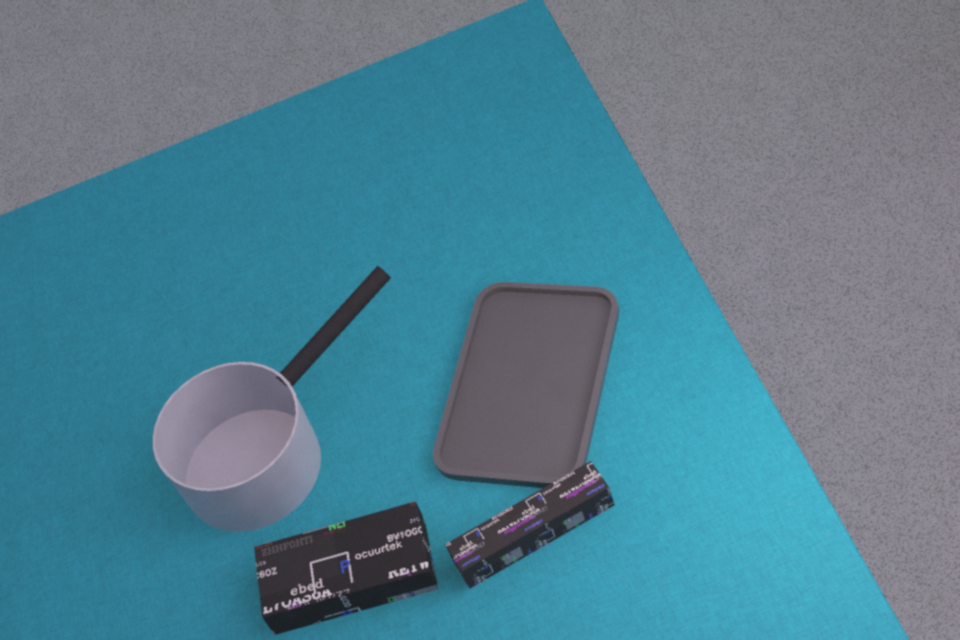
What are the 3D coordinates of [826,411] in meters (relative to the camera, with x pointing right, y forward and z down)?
(0.540, 2.646, 0.143)

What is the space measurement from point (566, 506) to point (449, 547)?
0.131m

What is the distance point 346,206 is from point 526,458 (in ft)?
1.555

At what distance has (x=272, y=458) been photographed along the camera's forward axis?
196.2cm

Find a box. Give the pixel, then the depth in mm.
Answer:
(530, 524), 1793 mm

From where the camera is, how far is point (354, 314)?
6.335ft

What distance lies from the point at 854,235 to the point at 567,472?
3.769 feet

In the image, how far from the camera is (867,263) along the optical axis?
9.175 ft

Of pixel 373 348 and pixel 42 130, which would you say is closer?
pixel 373 348

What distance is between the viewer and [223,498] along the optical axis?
1.854 metres

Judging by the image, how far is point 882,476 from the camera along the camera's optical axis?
255.7 cm

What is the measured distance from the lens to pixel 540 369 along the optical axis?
1956mm

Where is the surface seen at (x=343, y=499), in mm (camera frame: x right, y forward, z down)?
(-154, 1912, 202)

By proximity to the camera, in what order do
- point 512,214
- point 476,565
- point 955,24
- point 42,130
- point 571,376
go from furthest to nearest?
point 42,130 > point 955,24 > point 512,214 > point 571,376 > point 476,565

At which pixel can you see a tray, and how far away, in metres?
(527, 384), 1.947 metres

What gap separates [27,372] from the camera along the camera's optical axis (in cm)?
212.9

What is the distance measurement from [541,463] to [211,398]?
15.65 inches

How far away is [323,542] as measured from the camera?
1832 mm
